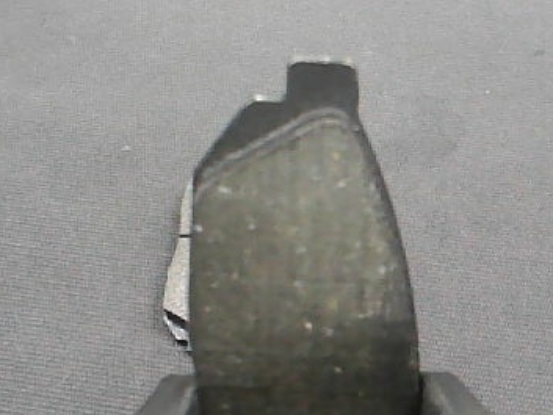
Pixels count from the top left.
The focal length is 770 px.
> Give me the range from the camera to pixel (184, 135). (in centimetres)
From where the picture was taken, pixel (184, 135) is about 44.9 centimetres away.
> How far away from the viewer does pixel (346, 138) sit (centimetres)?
Pixel (346, 138) sits 11.8 centimetres from the camera.
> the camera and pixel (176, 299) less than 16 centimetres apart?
No.
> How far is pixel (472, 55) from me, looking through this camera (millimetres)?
In this image, the depth of pixel (472, 55) is roughly 475 millimetres.
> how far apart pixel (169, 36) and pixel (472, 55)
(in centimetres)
The 3D distance between pixel (169, 36) and pixel (472, 55) comes to 19.3 centimetres.
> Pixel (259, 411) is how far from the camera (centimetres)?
Measured from the camera, pixel (259, 411) is 11.5 centimetres away.
